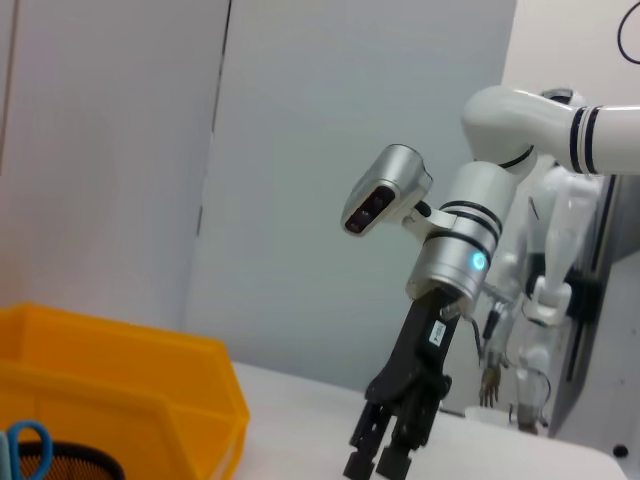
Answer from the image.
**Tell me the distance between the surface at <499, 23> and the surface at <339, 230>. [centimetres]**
Just about 36.1 centimetres.

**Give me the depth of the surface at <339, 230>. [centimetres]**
88.0 centimetres or so.

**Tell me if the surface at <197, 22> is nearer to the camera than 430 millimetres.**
No.

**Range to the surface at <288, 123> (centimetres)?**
I'd estimate 86.6 centimetres.

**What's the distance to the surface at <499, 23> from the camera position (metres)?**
Looks like 0.850 metres.

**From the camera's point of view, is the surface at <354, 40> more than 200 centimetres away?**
No.

